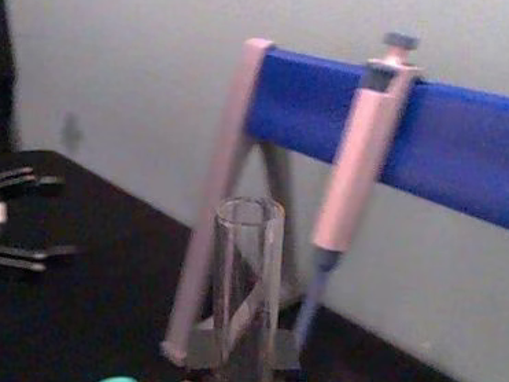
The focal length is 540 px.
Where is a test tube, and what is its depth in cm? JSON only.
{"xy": [249, 239], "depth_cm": 12.5}
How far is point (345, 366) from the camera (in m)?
0.476
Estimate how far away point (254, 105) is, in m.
0.418
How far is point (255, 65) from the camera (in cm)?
41.4
